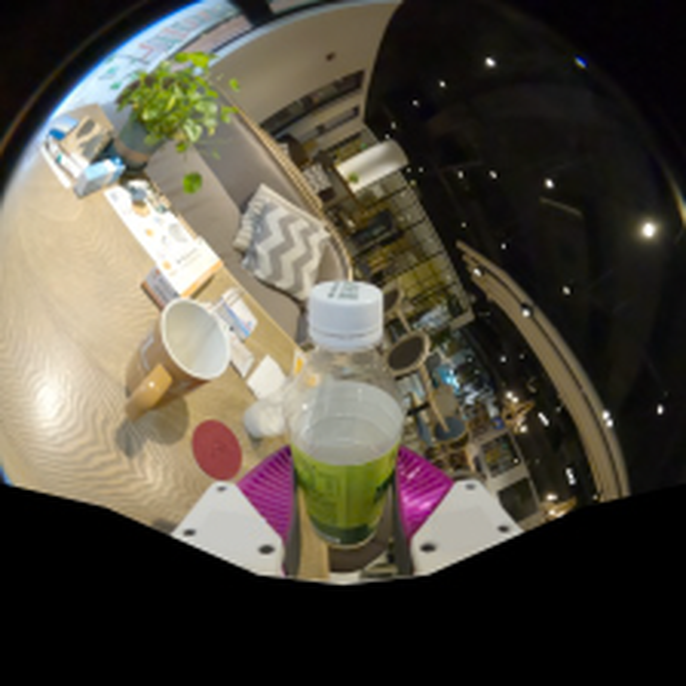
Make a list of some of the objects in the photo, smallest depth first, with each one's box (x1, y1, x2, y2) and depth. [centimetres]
1. red round coaster: [193, 420, 242, 481], 32.8 cm
2. grey sofa: [147, 113, 352, 343], 110.6 cm
3. chevron pillow: [233, 184, 325, 251], 111.7 cm
4. chevron pillow: [245, 202, 331, 300], 116.5 cm
5. round stool: [386, 331, 432, 380], 243.8 cm
6. round stool: [383, 285, 410, 331], 296.2 cm

